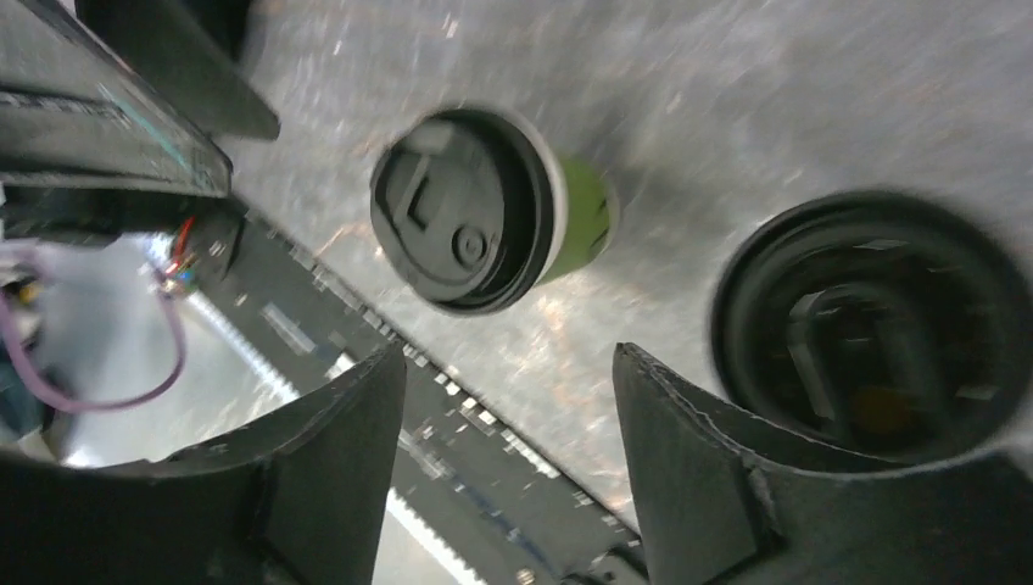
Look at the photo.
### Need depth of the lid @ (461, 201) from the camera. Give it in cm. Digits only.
20.8

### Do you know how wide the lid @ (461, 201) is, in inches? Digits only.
3.1

